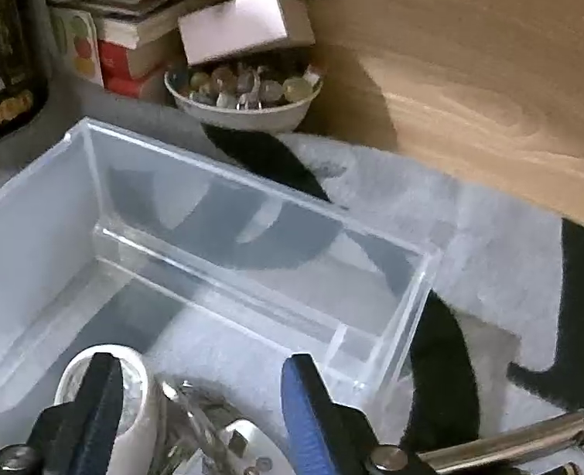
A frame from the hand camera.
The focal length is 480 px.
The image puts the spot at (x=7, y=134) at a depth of 26.2 centimeters.
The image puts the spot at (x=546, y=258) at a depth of 27.8 centimeters.
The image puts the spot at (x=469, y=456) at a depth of 17.7 centimeters.
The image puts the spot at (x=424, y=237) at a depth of 27.7 centimeters.
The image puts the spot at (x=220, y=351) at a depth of 21.0 centimeters.
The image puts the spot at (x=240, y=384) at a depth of 20.0 centimeters.
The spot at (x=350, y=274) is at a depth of 18.7 centimeters.
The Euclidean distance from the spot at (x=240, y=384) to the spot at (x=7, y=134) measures 21.6 centimeters.
